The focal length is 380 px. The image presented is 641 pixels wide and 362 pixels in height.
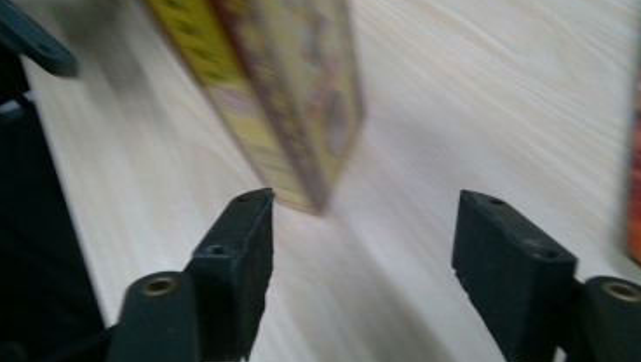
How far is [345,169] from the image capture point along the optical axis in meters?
0.17

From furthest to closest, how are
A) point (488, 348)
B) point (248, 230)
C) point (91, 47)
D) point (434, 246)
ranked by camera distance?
point (91, 47)
point (434, 246)
point (488, 348)
point (248, 230)

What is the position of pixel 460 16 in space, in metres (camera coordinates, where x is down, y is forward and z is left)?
(-0.092, 0.211, -0.078)

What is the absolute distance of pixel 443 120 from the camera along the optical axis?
0.18 metres

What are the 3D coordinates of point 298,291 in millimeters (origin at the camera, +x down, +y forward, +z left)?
(45, 152, 9)

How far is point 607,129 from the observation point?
16.2 centimetres

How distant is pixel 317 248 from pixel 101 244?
0.341 feet

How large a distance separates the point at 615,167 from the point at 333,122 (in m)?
0.12

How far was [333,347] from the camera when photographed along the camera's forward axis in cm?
13.9

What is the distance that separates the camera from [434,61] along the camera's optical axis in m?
0.20

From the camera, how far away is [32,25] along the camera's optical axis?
0.546 ft

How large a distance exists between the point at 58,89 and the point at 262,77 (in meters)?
0.20

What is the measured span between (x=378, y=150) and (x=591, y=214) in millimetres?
90

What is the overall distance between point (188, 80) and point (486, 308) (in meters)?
0.20

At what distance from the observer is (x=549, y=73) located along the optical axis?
0.18 metres

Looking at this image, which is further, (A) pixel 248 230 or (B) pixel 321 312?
(B) pixel 321 312

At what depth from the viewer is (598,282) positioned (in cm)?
6.6

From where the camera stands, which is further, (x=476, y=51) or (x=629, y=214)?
(x=476, y=51)

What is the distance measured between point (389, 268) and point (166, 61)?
18.4cm

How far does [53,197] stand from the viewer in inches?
11.64

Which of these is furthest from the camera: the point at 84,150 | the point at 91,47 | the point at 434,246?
the point at 91,47

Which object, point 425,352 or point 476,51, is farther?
point 476,51

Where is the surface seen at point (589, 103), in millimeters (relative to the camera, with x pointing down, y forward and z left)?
(-35, 170, -123)
